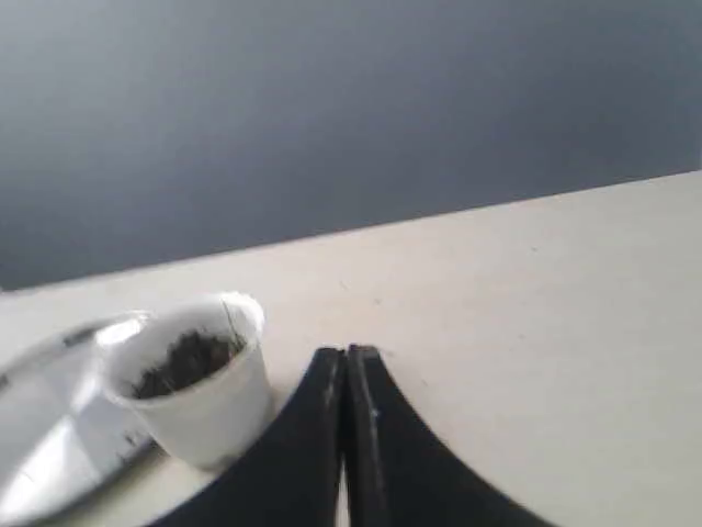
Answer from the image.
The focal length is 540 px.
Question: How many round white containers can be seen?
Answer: There is one round white container.

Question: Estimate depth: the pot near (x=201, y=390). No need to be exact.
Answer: I'd say 354 mm.

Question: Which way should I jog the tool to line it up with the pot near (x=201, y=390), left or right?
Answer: Left, as far as I can tell.

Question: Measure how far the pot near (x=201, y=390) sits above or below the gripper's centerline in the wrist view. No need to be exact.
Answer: Moving 142 mm down aligns it.

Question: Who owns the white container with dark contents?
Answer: Can't tell from the photo.

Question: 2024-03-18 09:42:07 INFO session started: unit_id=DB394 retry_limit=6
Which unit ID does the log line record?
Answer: The log line records unit ID DB394.

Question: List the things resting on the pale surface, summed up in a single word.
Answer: Dishware

